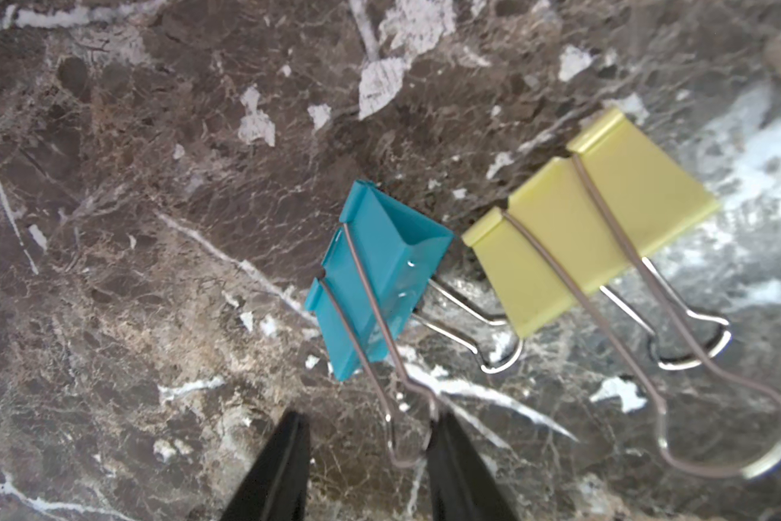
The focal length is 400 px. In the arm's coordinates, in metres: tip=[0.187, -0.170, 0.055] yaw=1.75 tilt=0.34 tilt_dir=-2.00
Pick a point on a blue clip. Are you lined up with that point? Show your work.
Blue clip: pixel (395, 269)
Where the gripper would land: (407, 322)
Offset right in the image ≈ 0.000 m
Offset up in the image ≈ 0.029 m
Image right, in the arm's axes = (cos(yaw), sin(yaw)) = (cos(1.75), sin(1.75)) = (-0.178, 0.984)
Image up, in the arm's axes = (-sin(yaw), cos(yaw)) = (-0.984, -0.178)
Move = offset right × image right + offset up × image up = 0.000 × (-0.178, 0.984) + 0.029 × (-0.984, -0.178) = (-0.029, -0.005) m
Goal = tip + move = (0.187, -0.170) + (-0.029, -0.005) = (0.158, -0.175) m
Length of the move = √((-0.029)² + (-0.005)²) = 0.029 m
Lined up (within 0.02 m)? 0.029 ≥ 0.02, so no
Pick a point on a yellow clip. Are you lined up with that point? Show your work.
Yellow clip: pixel (660, 202)
Where the gripper would land: (407, 322)
Offset right in the image ≈ 0.060 m
Offset up in the image ≈ 0.051 m
Image right, in the arm's axes = (cos(yaw), sin(yaw)) = (cos(1.75), sin(1.75)) = (-0.178, 0.984)
Image up, in the arm's axes = (-sin(yaw), cos(yaw)) = (-0.984, -0.178)
Move = offset right × image right + offset up × image up = 0.060 × (-0.178, 0.984) + 0.051 × (-0.984, -0.178) = (-0.061, 0.050) m
Goal = tip + move = (0.187, -0.170) + (-0.061, 0.050) = (0.126, -0.120) m
Length of the move = √((-0.061)² + 0.050²) = 0.079 m
Lined up (within 0.02 m)? 0.079 ≥ 0.02, so no
